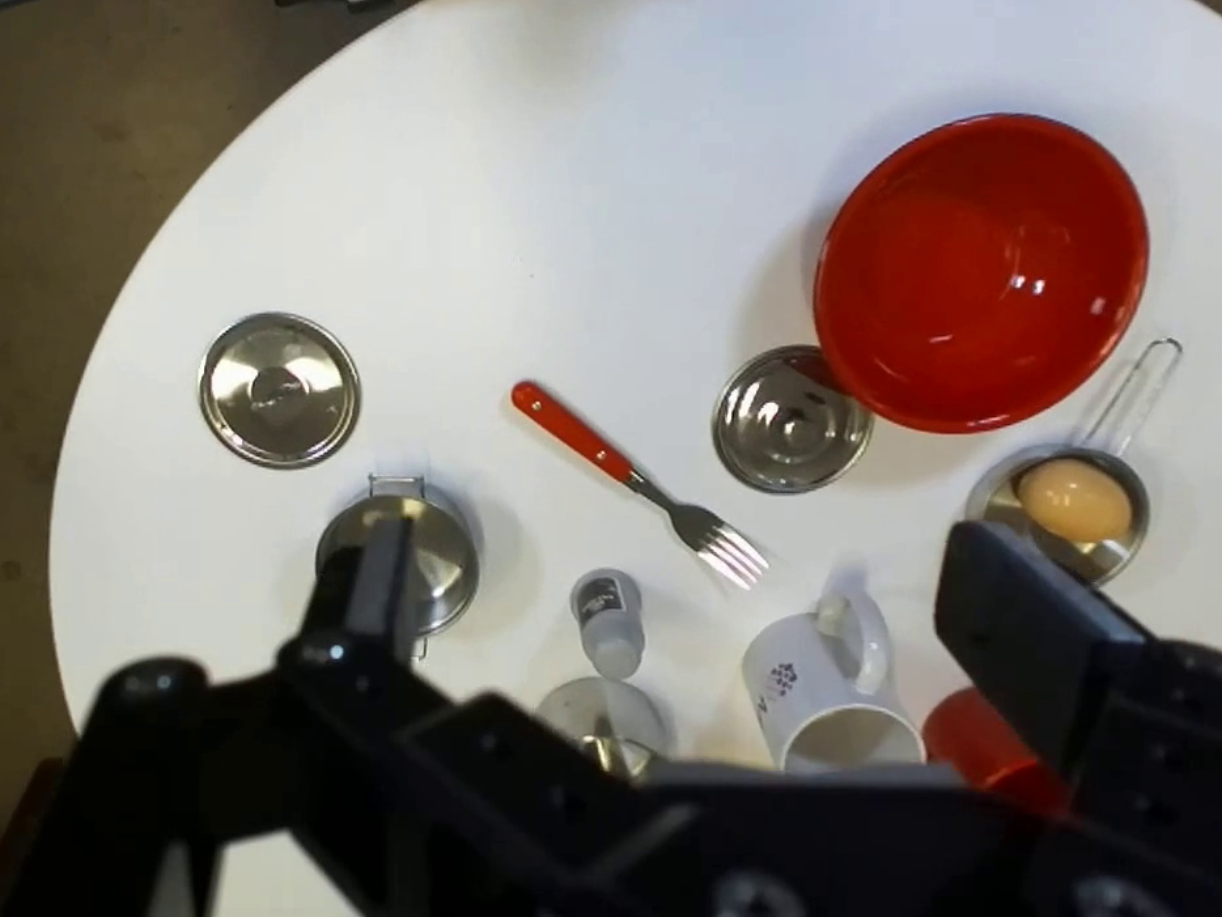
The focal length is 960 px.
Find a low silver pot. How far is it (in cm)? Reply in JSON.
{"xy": [446, 560], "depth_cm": 59.4}
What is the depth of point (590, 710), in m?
0.628
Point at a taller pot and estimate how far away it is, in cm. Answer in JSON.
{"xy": [601, 712], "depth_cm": 62.2}
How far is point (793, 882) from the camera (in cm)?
7.9
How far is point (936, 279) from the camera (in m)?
0.542
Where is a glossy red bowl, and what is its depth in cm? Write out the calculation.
Position in the image: (983, 276)
Edge pixels: (887, 157), (1074, 390)
Apparent span = √((1074 - 887)² + (390 - 157)²) = 299 px
Real span ≈ 15.7 cm
Distance from the camera = focal length × real span / apparent span = 960 × 15.7 / 299 = 50.4 cm
